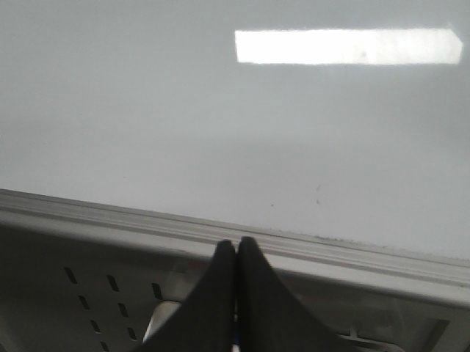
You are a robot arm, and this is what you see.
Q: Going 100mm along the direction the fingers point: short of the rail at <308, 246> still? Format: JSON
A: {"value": false}
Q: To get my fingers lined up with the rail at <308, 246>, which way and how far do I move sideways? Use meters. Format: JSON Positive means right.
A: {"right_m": 0.039}
